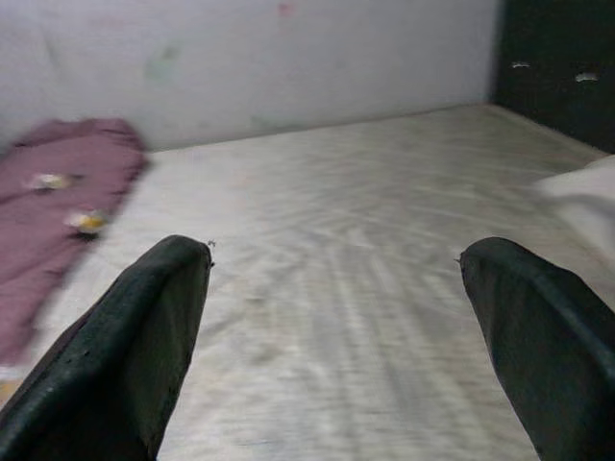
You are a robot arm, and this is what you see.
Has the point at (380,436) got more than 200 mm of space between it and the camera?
Yes.

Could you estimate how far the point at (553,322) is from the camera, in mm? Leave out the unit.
69

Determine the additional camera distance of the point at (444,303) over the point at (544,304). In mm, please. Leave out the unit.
521

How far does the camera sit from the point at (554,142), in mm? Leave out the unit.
1035

